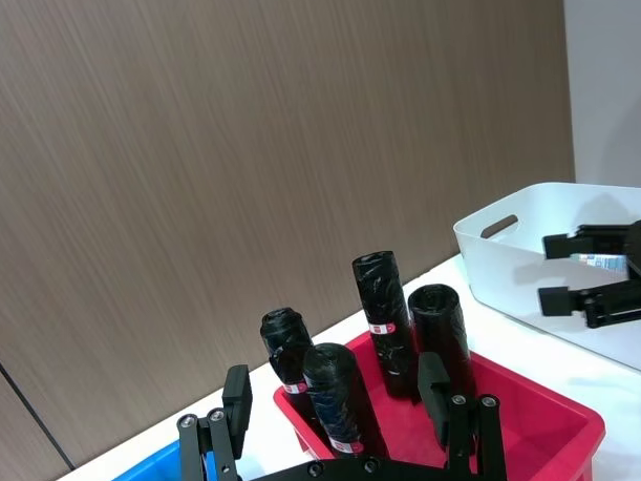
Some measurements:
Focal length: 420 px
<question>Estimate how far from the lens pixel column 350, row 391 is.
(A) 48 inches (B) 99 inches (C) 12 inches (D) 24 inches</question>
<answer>(C)</answer>
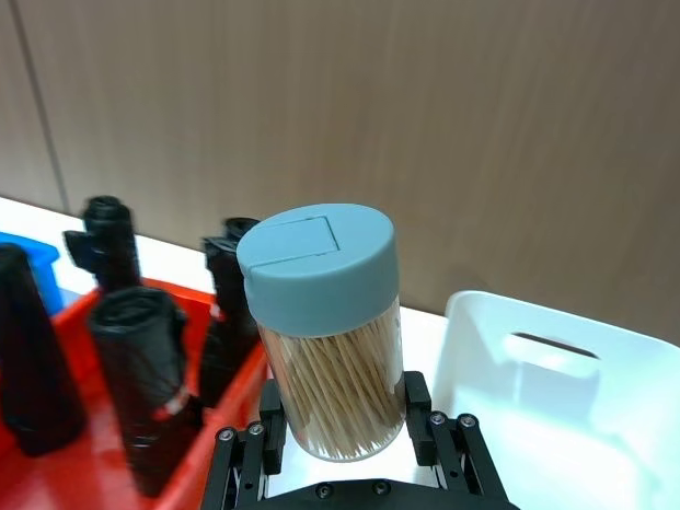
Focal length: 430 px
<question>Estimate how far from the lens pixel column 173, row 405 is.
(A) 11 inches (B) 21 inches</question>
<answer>(A)</answer>
